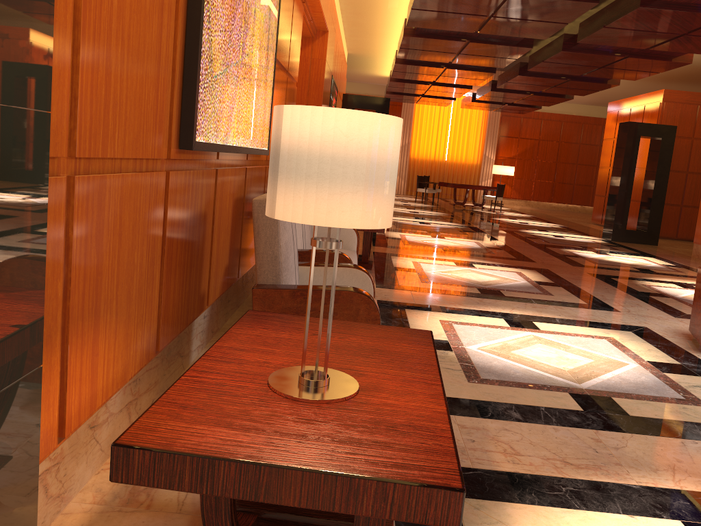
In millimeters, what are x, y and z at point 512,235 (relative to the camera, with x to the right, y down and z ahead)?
(3161, -54, 11843)

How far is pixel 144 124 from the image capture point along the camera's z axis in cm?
210

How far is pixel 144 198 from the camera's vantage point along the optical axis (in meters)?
2.18

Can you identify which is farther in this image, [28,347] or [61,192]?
[61,192]

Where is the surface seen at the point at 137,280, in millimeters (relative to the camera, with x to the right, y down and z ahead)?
(-769, 151, 2194)

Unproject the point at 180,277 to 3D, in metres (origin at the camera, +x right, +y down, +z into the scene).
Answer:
(-0.76, 0.17, 2.73)

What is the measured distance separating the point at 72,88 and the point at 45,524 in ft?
4.11

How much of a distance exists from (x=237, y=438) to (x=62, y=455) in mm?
848

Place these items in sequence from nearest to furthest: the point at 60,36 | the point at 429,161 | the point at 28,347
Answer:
the point at 28,347
the point at 60,36
the point at 429,161

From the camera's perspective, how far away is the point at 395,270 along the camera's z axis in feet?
21.9

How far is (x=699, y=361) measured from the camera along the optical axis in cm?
425

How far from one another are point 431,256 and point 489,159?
16.8 meters

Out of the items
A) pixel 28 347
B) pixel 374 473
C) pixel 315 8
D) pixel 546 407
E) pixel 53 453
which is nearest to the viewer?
pixel 374 473

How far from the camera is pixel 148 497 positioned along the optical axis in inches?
78.1

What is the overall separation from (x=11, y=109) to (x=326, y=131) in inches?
25.9

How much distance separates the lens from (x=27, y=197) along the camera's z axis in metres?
1.32

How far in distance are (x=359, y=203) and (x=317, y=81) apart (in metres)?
6.62

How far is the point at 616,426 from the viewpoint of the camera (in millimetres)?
2954

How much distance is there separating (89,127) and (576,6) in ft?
23.6

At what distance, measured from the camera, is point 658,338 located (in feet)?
15.7

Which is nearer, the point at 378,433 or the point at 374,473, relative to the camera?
the point at 374,473

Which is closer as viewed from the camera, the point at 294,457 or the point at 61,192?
the point at 294,457

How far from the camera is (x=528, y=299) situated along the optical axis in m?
5.82
